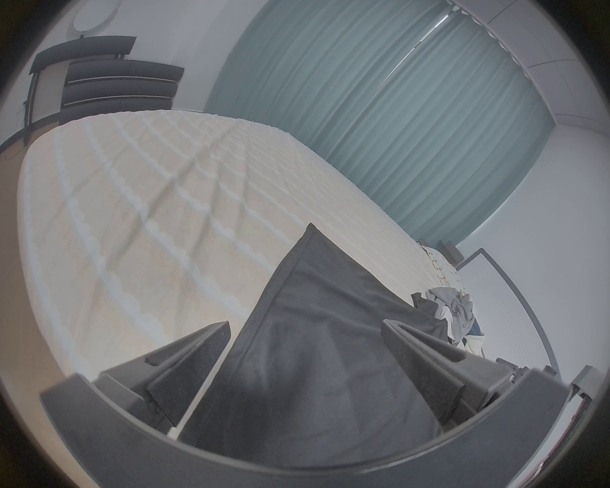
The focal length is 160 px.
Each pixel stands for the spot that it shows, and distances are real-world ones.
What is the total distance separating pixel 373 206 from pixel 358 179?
20.51 inches

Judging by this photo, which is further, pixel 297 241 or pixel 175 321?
pixel 297 241

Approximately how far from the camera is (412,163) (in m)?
1.22

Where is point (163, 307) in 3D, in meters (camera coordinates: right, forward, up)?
(-0.129, 0.118, -0.058)

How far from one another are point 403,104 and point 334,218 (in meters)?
1.44

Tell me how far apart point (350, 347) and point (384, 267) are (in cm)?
32.1

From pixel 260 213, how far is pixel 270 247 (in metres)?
0.07

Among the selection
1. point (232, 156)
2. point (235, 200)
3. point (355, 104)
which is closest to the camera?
point (235, 200)

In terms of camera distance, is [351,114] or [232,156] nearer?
[232,156]

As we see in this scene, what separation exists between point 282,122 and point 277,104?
8.00 inches

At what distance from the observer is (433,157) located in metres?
1.12

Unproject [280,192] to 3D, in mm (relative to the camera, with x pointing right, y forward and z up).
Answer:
(-57, 385, 123)

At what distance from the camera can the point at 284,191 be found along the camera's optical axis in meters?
0.40

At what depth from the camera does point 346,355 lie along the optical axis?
0.19m

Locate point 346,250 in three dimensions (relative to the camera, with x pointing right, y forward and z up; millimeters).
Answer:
(101, 383, -15)

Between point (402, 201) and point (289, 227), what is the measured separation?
1.51m

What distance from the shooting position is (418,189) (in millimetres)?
1303

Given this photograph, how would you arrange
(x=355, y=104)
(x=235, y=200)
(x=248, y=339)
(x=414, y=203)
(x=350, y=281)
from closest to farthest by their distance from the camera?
(x=248, y=339)
(x=235, y=200)
(x=350, y=281)
(x=355, y=104)
(x=414, y=203)

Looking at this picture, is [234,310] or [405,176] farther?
[405,176]

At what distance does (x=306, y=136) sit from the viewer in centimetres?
139.6

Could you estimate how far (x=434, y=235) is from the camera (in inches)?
58.90

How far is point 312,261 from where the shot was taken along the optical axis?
0.902ft

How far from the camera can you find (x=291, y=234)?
0.30m
